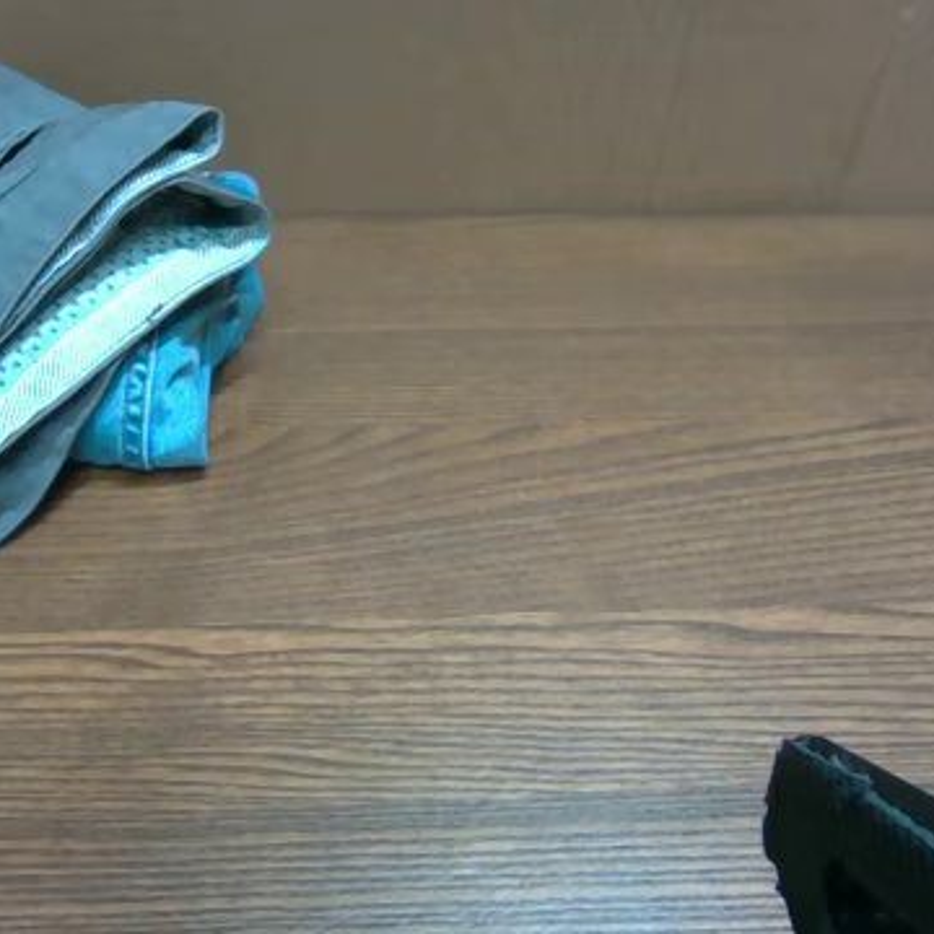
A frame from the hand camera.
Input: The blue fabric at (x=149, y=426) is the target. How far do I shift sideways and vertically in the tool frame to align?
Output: Left by 3.8 inches / down by 2.8 inches
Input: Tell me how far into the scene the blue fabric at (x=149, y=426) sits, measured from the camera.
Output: About 14.2 inches
